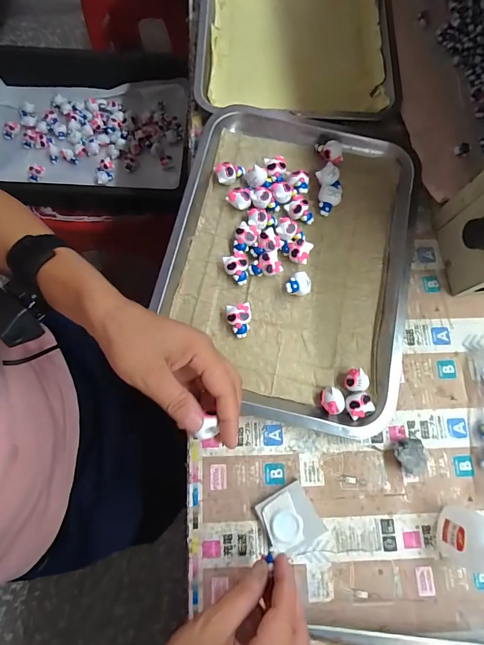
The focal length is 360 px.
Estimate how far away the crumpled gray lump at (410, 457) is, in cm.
35.4
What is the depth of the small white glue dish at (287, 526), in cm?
33.1
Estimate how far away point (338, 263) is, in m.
0.389
